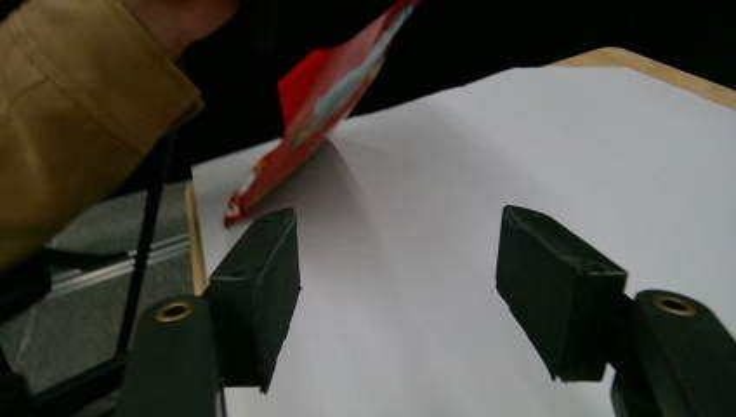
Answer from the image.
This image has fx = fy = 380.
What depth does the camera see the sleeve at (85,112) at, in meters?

0.241 meters

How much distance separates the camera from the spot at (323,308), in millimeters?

250 millimeters

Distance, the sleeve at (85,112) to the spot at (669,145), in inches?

18.2 inches

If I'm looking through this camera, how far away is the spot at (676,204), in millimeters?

287 millimeters

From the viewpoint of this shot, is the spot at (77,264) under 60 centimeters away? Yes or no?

no

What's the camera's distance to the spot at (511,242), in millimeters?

93 millimeters

